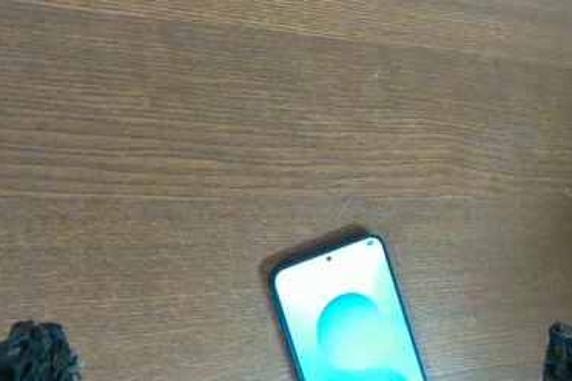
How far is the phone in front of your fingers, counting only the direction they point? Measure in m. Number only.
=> 0.158
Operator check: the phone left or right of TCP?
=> right
